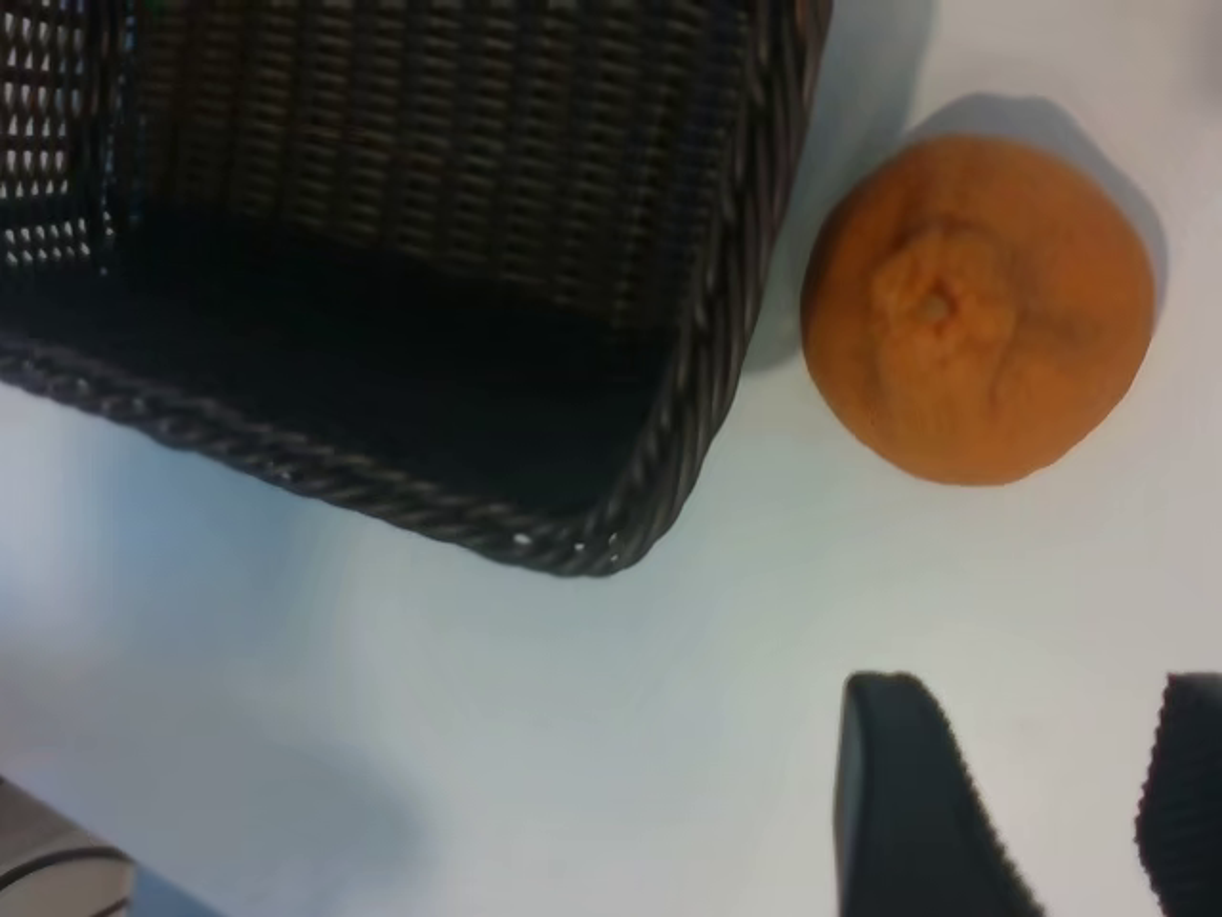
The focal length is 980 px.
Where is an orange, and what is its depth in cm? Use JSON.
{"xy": [978, 295], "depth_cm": 24.8}
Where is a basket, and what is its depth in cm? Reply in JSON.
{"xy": [422, 262], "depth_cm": 37.8}
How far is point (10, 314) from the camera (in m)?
0.329
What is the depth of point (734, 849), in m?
0.361
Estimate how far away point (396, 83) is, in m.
0.376
